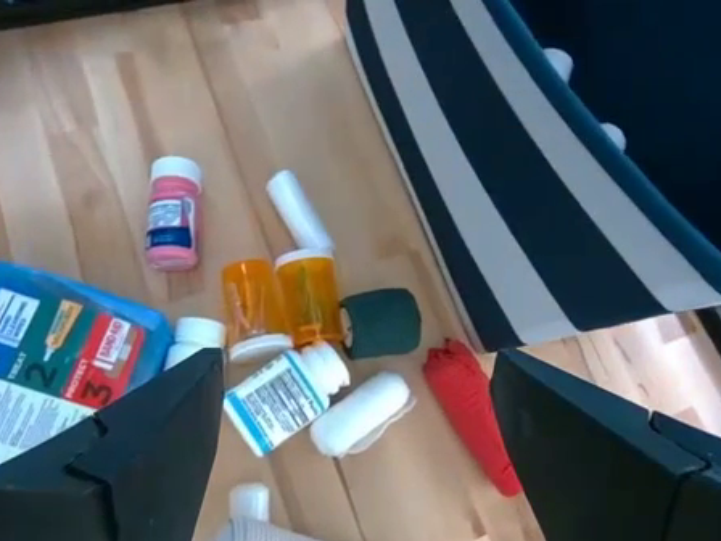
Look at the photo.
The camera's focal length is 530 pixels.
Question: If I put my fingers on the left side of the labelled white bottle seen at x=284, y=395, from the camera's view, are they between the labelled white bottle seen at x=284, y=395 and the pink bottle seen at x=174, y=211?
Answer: Yes

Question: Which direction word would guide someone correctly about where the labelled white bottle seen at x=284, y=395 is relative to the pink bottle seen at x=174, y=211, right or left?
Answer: Right

